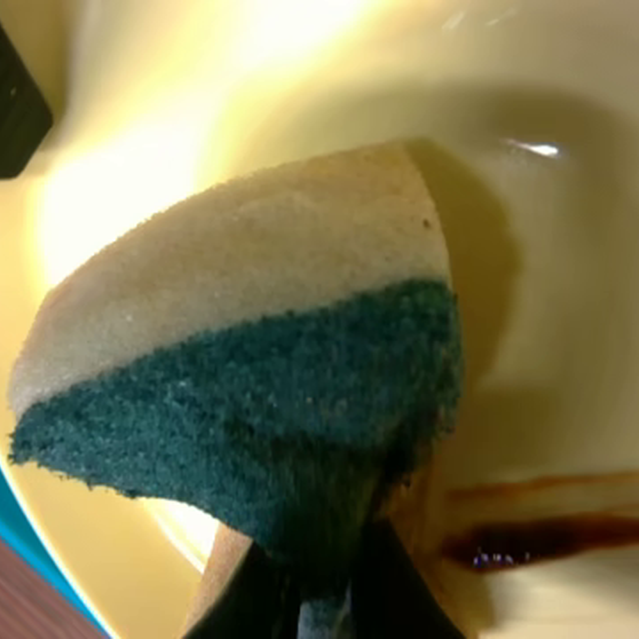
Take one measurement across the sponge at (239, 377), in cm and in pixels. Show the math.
Actual size ≈ 5.2 cm
Endpoints: (186, 503), (334, 154)
Size in the image = √((334 − 186)² + (503 − 154)²) = 379 px
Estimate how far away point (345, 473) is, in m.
0.074
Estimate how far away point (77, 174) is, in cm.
11.2
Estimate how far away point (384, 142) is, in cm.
8.7
